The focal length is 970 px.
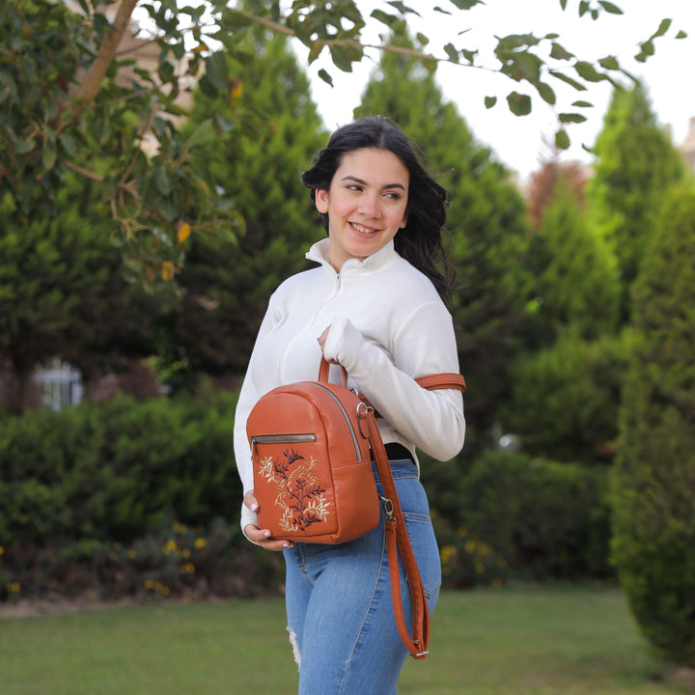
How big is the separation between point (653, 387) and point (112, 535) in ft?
15.9

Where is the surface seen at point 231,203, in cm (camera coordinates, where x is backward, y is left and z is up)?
(-412, 50, 61)

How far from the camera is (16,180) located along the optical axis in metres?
3.97

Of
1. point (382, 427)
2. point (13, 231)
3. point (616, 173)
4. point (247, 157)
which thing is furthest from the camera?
point (616, 173)

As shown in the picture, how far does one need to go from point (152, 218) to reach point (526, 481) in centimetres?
724

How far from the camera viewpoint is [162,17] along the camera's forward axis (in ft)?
11.0

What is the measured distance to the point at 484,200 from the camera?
10.3m

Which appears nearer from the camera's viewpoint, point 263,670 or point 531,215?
point 263,670

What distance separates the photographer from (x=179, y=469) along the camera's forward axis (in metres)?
8.82

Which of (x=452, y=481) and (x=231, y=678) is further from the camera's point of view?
(x=452, y=481)

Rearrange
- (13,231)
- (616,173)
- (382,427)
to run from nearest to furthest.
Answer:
(382,427) < (13,231) < (616,173)

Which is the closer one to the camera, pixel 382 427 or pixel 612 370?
pixel 382 427

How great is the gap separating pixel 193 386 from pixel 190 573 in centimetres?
237

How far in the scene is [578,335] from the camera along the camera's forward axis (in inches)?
451

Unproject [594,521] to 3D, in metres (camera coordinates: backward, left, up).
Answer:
(-10.45, -2.67, -1.88)

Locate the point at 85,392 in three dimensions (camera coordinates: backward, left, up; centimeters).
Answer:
(-967, 262, -45)

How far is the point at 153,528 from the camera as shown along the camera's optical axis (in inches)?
333

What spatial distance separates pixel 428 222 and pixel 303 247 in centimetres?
691

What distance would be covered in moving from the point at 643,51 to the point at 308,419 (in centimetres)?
182

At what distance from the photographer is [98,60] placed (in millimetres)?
3623

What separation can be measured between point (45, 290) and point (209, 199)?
4398 mm

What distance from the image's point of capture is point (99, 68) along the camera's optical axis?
3.64 meters

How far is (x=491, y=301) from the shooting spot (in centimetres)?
1034
